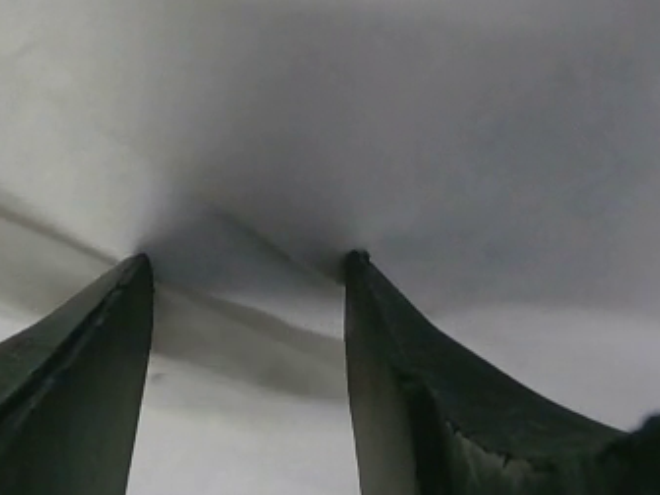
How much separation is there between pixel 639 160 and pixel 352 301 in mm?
54

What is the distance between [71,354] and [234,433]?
95 mm

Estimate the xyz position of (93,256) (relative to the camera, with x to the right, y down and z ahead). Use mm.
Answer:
(-45, 2, 144)

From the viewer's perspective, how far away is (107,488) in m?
0.112

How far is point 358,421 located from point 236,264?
40 mm

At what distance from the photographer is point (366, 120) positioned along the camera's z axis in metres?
0.126

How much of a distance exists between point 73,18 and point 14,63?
0.013 m

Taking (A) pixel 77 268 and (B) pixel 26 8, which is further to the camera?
(A) pixel 77 268

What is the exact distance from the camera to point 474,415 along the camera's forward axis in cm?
7.8

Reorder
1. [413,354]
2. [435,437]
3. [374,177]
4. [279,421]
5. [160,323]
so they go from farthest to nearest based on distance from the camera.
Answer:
[279,421] > [160,323] > [374,177] > [413,354] > [435,437]

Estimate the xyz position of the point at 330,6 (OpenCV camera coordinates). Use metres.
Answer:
(0.000, -0.036, 0.112)

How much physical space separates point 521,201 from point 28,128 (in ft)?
0.281

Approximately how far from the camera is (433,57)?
0.390ft

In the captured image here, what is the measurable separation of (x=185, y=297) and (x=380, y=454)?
66mm

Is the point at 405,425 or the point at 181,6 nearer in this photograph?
the point at 405,425

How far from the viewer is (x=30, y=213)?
0.136m

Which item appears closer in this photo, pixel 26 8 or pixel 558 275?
pixel 26 8

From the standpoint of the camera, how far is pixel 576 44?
0.118m

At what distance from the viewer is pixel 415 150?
0.427 feet

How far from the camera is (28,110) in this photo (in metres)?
0.122

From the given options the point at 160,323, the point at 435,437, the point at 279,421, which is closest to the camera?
the point at 435,437

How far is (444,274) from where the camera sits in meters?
0.150

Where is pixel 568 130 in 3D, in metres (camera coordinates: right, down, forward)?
(0.039, -0.019, 0.129)
